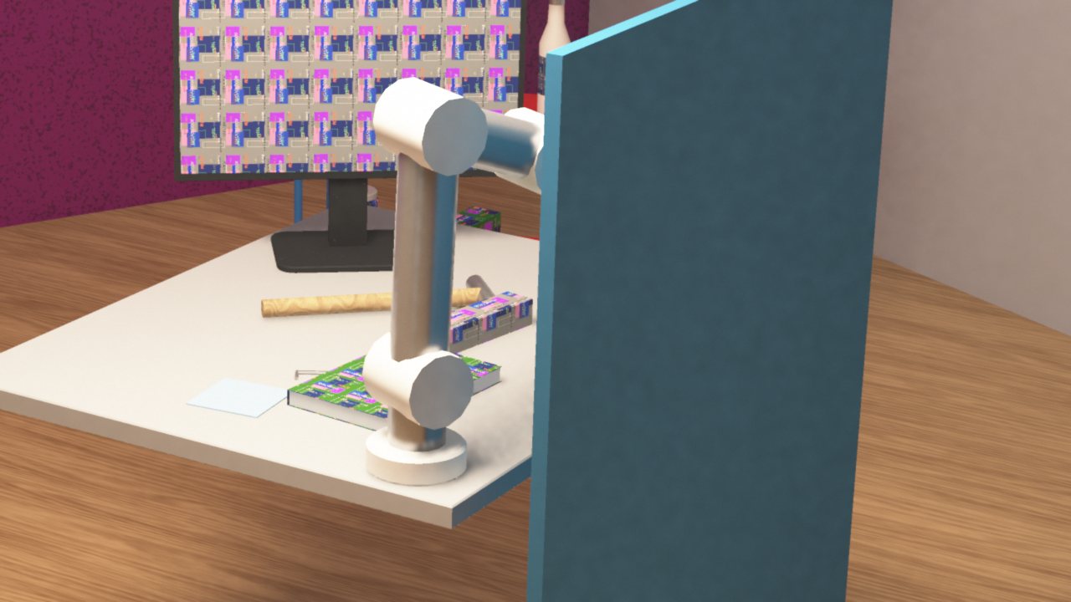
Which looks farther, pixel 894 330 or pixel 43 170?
pixel 43 170

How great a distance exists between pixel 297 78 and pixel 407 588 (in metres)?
1.058

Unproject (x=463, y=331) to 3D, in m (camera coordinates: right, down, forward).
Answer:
(-0.096, 0.041, 3.601)

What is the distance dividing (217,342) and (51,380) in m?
0.252

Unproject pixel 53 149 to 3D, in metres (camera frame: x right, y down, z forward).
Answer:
(-1.130, -0.356, 6.341)

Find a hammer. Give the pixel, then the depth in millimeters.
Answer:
(364, 301), 3729 millimeters

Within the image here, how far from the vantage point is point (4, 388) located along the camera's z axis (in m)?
3.427

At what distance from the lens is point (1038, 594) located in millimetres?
4616

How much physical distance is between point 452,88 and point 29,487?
4.650 feet

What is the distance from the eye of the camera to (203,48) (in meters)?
3.841

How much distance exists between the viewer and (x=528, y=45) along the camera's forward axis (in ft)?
23.134

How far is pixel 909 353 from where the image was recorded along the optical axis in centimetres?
572.4

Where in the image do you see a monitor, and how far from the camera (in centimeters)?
[325, 96], 389.3 centimeters

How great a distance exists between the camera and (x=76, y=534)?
15.461ft

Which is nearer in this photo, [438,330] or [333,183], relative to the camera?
[438,330]

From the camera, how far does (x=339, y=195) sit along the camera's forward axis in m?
3.957

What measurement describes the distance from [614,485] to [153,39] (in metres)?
3.465

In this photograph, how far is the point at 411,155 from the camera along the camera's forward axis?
3.067m
